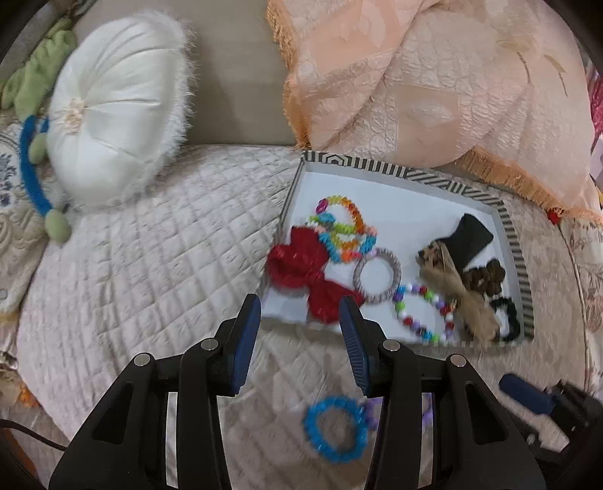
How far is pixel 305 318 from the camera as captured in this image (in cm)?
21.7

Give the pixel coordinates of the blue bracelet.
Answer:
(335,428)

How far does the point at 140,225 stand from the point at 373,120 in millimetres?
388

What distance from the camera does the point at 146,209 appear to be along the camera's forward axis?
1.001 feet

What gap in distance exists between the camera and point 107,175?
10.07 inches

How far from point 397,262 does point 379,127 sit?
0.701 ft

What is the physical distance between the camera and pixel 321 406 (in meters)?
0.17

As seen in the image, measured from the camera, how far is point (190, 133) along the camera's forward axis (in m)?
0.40

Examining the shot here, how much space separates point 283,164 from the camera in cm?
34.8

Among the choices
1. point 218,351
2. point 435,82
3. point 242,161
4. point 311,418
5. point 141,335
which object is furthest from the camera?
point 242,161

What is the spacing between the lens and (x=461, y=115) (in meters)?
0.24

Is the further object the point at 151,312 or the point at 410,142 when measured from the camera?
the point at 410,142

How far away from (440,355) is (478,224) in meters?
0.18

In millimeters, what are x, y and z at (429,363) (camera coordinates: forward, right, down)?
(68, 48, 43)

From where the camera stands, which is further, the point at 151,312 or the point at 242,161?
the point at 242,161

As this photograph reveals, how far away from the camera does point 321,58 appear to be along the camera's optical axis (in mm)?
227

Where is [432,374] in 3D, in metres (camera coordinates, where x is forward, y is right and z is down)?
(0.063, 0.047, 0.045)

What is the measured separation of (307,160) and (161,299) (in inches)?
10.33
